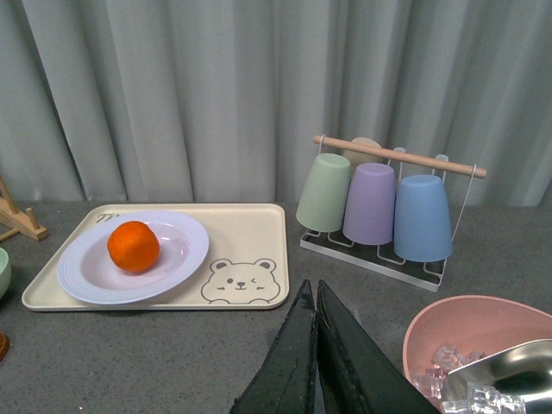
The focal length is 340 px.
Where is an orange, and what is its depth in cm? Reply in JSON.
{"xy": [133, 245], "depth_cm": 50.8}
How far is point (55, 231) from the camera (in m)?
0.65
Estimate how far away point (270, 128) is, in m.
0.67
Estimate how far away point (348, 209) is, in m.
0.52
